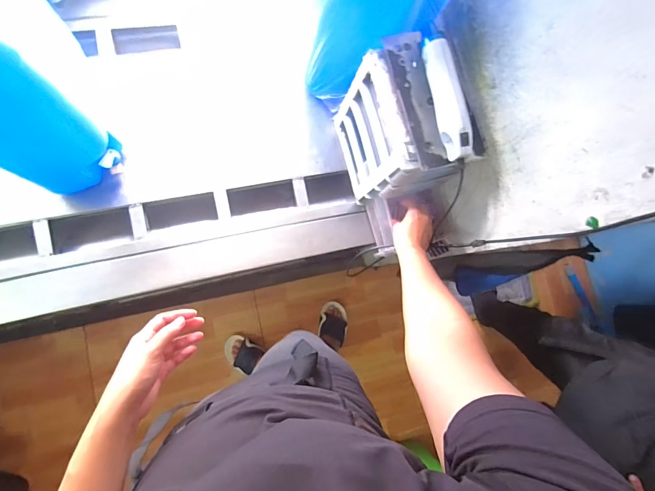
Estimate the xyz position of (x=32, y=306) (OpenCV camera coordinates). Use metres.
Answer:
(-0.564, 0.117, 0.658)

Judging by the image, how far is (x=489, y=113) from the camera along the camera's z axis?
0.553 m

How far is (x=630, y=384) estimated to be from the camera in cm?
63.4

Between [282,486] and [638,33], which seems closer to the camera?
[282,486]

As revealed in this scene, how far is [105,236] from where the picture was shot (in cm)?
73.1

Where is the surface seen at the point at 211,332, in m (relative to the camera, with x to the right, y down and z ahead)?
(-0.427, 0.319, 1.267)

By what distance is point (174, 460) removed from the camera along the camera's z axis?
0.342m

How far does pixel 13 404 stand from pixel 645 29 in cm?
176.2

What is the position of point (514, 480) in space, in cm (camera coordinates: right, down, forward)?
(10.3, 12.9, 18.9)

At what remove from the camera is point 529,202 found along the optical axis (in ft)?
1.683

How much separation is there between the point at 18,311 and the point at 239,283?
70.7cm

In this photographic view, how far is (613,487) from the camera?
179mm

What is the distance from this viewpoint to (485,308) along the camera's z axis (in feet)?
4.540

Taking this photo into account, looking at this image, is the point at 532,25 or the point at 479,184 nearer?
the point at 532,25

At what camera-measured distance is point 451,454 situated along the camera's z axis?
24.1cm

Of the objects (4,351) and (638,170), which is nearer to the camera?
(638,170)

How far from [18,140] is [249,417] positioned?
1.638ft

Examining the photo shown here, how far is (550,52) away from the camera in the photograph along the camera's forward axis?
43.1cm

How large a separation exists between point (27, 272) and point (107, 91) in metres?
0.393

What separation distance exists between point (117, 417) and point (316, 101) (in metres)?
0.701

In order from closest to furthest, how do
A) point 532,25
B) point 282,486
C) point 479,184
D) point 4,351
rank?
point 282,486 → point 532,25 → point 479,184 → point 4,351

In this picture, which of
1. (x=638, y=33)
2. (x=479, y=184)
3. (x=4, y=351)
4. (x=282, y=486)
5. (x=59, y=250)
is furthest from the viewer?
(x=4, y=351)

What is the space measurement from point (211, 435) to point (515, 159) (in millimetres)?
542
